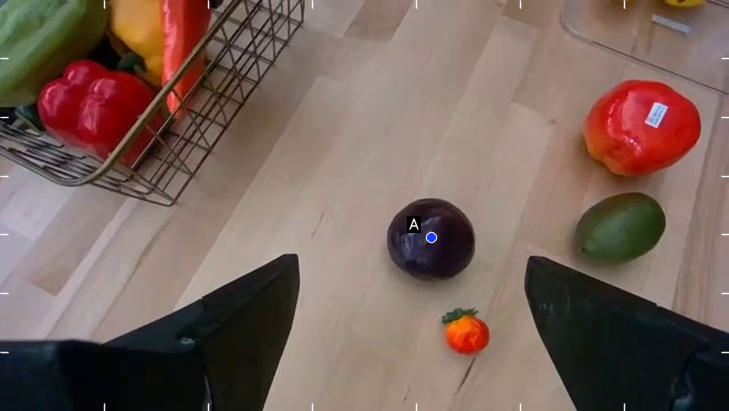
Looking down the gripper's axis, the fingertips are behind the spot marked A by 162 mm.
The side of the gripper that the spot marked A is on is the right.
